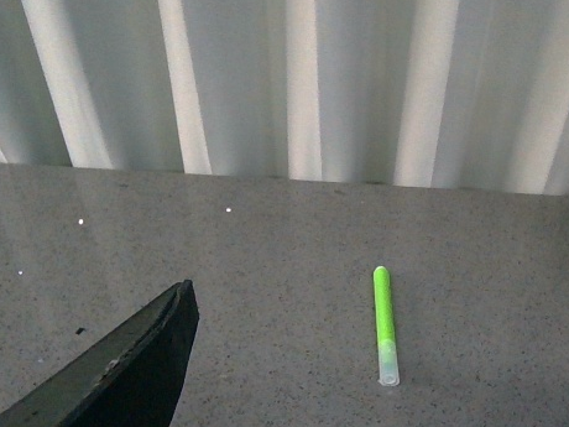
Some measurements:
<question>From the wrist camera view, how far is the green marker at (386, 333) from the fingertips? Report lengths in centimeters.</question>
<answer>34.6 centimeters</answer>
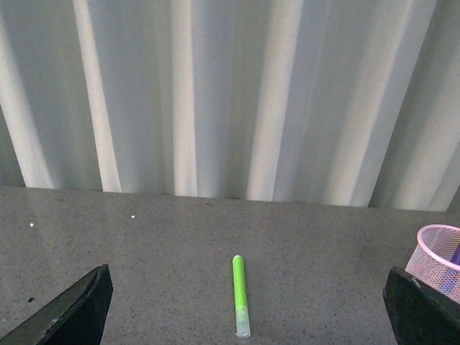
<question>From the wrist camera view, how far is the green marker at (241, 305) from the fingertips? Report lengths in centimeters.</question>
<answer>34.1 centimeters</answer>
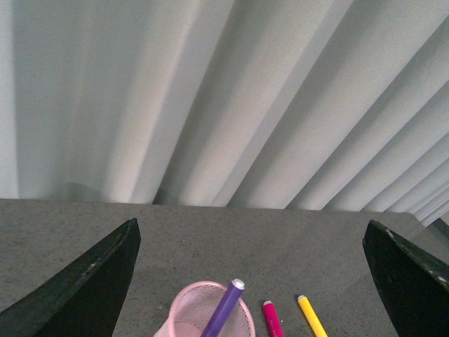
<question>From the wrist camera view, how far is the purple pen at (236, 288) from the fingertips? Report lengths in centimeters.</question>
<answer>20.8 centimeters</answer>
